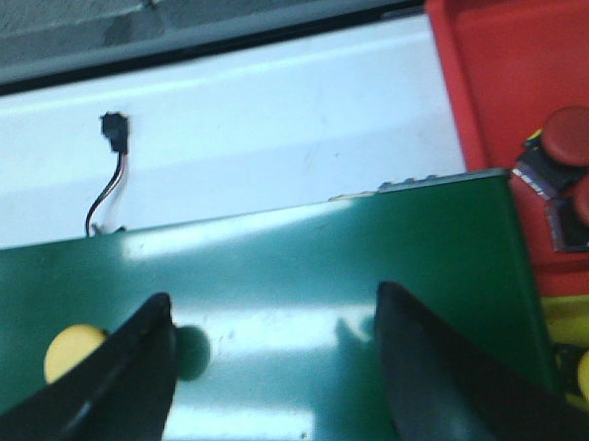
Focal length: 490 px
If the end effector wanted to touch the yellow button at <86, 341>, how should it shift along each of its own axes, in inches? Left 4.2 in; down 4.1 in; forward 5.0 in.
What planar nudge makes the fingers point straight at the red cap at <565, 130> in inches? Right 6.6 in; up 0.2 in.
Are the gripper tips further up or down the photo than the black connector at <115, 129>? Down.
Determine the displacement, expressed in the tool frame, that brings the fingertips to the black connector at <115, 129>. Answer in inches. Left 5.7 in; down 1.2 in; forward 13.2 in.
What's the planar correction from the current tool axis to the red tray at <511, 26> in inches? Right 7.3 in; up 2.3 in.
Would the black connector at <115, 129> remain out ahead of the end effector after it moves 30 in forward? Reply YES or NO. NO.
